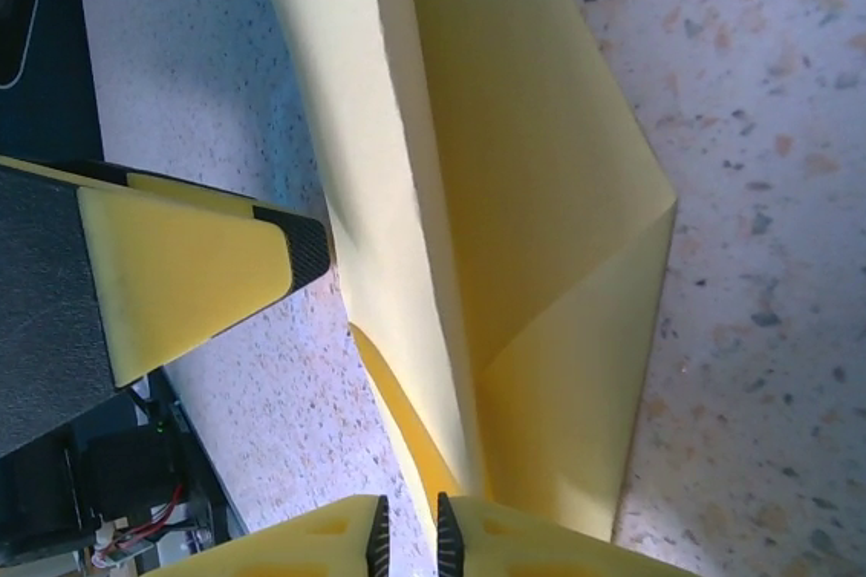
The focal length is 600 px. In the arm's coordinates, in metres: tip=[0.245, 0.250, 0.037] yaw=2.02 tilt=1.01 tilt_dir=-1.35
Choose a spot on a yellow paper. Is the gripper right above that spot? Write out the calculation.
Yellow paper: pixel (499, 192)
Spot straight below the gripper: (552, 467)
Gap right in the image ≈ -0.015 m
Gap up in the image ≈ 0.049 m
Image right, in the arm's axes = (cos(yaw), sin(yaw)) = (cos(2.02), sin(2.02)) = (-0.434, 0.901)
Image up, in the arm's axes = (-sin(yaw), cos(yaw)) = (-0.901, -0.434)
Move = gap right * image right + gap up * image up = -0.015 * (-0.434, 0.901) + 0.049 * (-0.901, -0.434) = (-0.038, -0.035) m
Goal = tip + move = (0.245, 0.250) + (-0.038, -0.035) = (0.207, 0.215) m
Length of the move = sqrt((-0.038)^2 + (-0.035)^2) = 0.052 m
Lined up (within 0.02 m)? 0.052 >= 0.02, so no
